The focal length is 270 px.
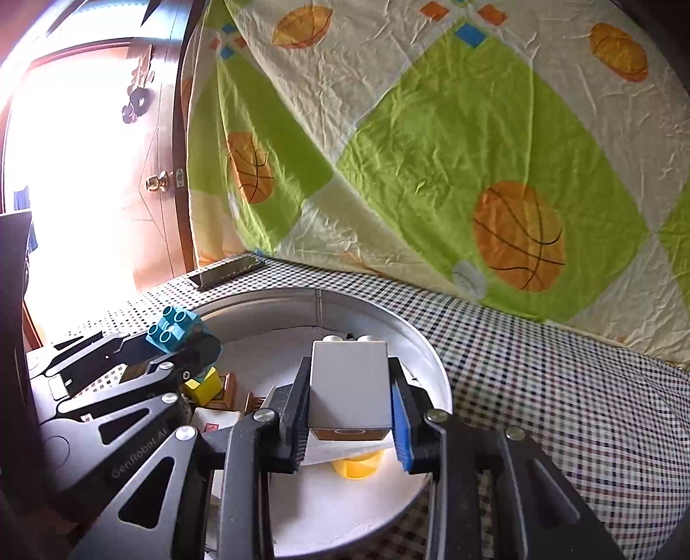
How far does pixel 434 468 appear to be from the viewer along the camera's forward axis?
0.061m

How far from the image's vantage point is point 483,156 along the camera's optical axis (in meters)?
0.291

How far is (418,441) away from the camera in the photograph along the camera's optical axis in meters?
0.069

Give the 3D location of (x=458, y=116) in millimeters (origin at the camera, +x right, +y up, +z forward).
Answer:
(152, 250, 280)

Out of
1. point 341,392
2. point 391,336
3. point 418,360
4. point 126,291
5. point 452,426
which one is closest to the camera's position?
point 452,426

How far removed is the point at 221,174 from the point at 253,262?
9.54 inches

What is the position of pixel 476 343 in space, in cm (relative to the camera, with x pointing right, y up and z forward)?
(17.1, -6.2, 32.2)

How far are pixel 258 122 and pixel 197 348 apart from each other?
1.628 feet

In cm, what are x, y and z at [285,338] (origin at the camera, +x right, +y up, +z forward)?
(-7.5, -5.0, 31.0)

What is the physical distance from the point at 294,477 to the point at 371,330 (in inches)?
6.74

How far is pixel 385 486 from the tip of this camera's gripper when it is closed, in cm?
10.6

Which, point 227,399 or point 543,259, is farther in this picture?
point 543,259

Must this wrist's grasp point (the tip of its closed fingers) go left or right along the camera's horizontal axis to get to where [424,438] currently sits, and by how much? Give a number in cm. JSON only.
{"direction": "right", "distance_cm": 2.2}

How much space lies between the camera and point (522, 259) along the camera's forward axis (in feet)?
1.076

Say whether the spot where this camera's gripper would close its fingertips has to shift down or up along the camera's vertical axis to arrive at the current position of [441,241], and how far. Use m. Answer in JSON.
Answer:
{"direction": "up", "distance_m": 0.123}

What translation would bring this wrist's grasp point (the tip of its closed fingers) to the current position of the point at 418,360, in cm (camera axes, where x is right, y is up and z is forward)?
(6.3, -2.2, 10.2)

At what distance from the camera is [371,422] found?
0.090 meters

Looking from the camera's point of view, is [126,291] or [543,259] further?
[126,291]

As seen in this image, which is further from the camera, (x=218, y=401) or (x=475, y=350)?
(x=475, y=350)

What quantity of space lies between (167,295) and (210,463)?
0.463m

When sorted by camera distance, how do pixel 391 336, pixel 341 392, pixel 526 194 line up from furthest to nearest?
pixel 526 194
pixel 391 336
pixel 341 392

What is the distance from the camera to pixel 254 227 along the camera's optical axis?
540 mm

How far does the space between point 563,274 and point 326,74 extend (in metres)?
0.498

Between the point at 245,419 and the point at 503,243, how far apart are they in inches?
15.14

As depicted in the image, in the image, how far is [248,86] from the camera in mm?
403

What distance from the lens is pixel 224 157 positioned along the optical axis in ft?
1.655

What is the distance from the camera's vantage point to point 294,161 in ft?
1.472
